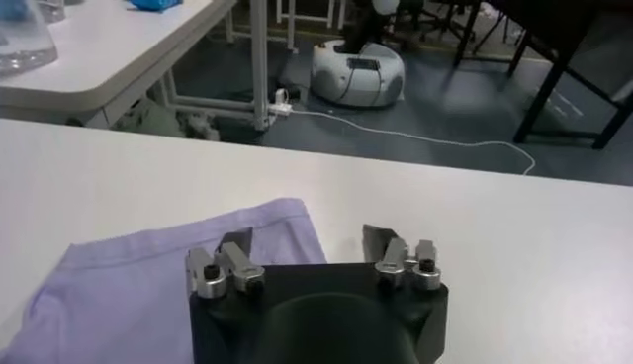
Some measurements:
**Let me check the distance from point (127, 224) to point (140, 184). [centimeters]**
4.1 cm

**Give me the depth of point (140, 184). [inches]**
9.8 in

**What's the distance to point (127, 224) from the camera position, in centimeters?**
22.0 cm

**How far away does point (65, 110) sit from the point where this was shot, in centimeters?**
35.3 cm

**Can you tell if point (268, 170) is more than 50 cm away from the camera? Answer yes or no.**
No

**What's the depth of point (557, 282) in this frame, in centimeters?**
21.6 cm

